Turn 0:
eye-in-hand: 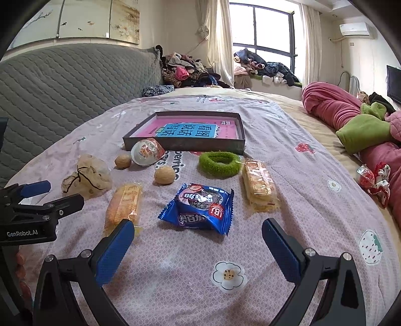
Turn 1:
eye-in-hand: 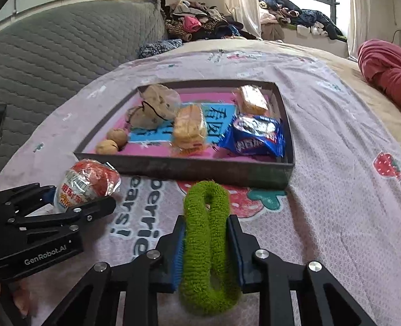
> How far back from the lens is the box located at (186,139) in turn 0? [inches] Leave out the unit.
13.1
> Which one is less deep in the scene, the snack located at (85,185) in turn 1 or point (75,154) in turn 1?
snack located at (85,185) in turn 1
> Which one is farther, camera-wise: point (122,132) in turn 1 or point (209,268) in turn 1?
point (122,132) in turn 1
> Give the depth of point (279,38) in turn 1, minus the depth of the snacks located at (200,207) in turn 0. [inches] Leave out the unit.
66.3
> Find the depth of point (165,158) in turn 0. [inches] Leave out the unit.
12.6
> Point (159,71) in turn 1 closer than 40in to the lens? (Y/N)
Y
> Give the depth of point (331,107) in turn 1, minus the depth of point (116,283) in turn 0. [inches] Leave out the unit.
6.3
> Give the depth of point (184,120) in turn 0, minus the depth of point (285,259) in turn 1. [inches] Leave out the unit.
15.7
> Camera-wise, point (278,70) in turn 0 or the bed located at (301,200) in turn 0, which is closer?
bed located at (301,200) in turn 0
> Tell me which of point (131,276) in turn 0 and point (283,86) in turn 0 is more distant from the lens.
point (283,86) in turn 0
